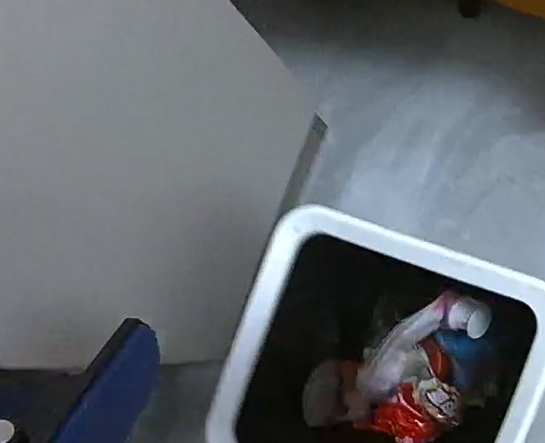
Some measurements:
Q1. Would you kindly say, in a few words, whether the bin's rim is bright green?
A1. No, it's white.

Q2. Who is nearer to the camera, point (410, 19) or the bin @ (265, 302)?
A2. The bin @ (265, 302)

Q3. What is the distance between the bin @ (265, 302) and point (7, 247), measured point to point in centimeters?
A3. Roughly 17.9 centimeters

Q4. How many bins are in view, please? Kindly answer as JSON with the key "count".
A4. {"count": 1}

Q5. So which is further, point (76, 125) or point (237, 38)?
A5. Point (237, 38)

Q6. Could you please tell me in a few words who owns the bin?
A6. The photo can't show that.

